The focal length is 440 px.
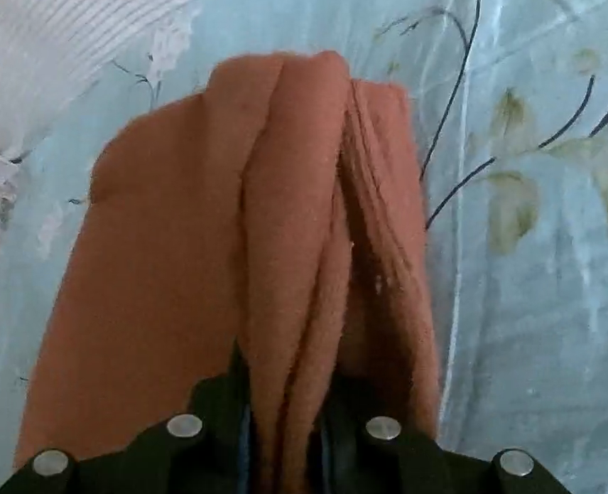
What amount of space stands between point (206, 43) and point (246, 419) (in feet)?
0.939

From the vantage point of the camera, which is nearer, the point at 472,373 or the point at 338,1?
the point at 472,373

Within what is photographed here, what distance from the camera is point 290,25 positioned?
238 mm

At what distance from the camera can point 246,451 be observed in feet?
0.258

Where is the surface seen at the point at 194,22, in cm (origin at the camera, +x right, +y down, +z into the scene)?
(-8.6, -17.9, 30.9)

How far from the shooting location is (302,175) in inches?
4.18

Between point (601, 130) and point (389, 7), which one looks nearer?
point (601, 130)

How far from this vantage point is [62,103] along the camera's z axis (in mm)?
461

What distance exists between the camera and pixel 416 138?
0.140 metres

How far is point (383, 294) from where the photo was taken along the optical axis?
0.352 ft

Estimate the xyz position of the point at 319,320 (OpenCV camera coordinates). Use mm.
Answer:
(4, 16, 97)

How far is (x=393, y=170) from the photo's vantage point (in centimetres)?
12.0

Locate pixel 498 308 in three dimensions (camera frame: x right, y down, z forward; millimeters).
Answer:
(53, 17, 109)

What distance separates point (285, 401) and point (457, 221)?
0.238 ft

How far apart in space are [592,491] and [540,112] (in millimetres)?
106

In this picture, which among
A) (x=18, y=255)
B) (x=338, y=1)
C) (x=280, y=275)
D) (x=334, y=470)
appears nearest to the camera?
(x=334, y=470)

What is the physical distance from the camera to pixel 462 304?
117 millimetres

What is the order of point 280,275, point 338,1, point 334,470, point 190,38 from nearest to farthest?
point 334,470 < point 280,275 < point 338,1 < point 190,38

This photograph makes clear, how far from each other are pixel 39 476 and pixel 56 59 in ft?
1.529

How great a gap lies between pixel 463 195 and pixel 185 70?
256mm

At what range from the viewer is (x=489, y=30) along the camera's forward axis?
0.139 metres

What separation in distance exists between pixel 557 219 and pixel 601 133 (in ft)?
0.097

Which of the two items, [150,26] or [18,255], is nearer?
[150,26]
